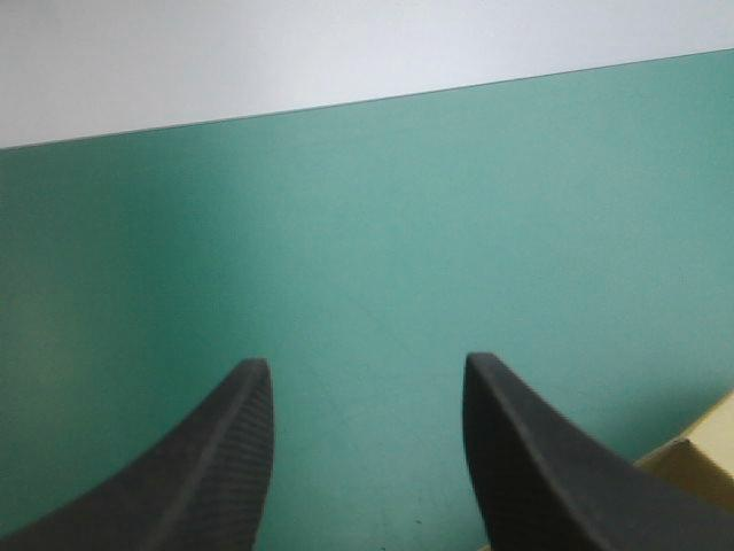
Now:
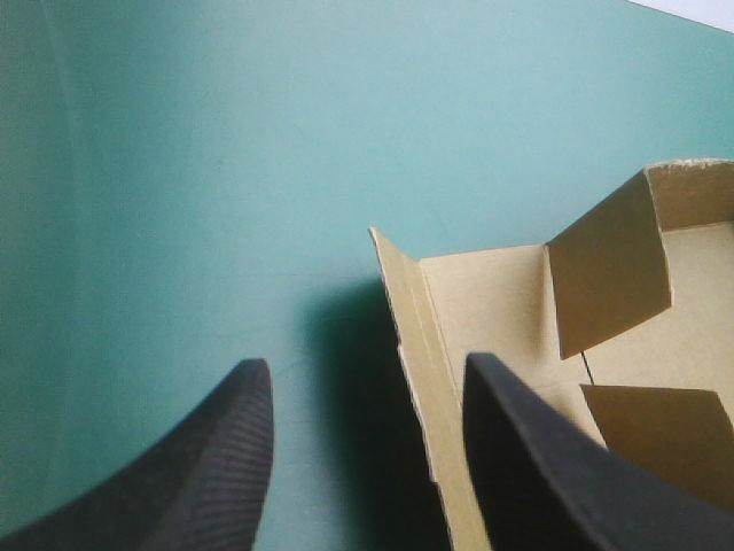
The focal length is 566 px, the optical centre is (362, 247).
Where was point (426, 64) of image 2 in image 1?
[343, 202]
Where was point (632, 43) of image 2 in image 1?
[516, 118]
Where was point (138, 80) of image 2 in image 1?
[134, 293]
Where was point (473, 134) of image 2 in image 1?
[391, 242]
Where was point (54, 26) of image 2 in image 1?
[73, 277]
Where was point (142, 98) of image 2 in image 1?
[139, 304]
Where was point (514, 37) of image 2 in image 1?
[411, 154]
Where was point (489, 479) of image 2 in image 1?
on the gripper
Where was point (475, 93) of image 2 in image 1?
[387, 209]
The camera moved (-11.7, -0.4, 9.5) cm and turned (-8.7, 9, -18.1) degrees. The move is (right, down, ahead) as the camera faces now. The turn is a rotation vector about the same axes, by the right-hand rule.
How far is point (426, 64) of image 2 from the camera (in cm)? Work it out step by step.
Match in image 1: (343, 202)
Lens distortion: small
With the camera's turn undone = (343, 202) rotated by (8.7, -9, 18.1) degrees = (282, 95)
Shift in x = 282 − 426 = -144 px
Pixels from centre = 282 − 362 = -80 px
Depth = (focal length × move right − pixels from centre × move ahead) ÷ shift = (566 × (-11.7) − (-80) × 9.5) ÷ (-144) = (-6622.2 − (-760)) ÷ (-144) = -5862.2 ÷ (-144) = 40.7 cm
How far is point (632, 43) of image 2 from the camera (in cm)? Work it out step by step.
Match in image 1: (516, 118)
Lens distortion: small
With the camera's turn undone = (516, 118) rotated by (8.7, -9, 18.1) degrees = (475, 73)
Shift in x = 475 − 632 = -157 px
Pixels from centre = 475 − 362 = 113 px
Depth = (focal length × move right − pixels from centre × move ahead) ÷ shift = (566 × (-11.7) − 113 × 9.5) ÷ (-157) = (-6622.2 − 1073.5) ÷ (-157) = -7695.7 ÷ (-157) = 49.0 cm
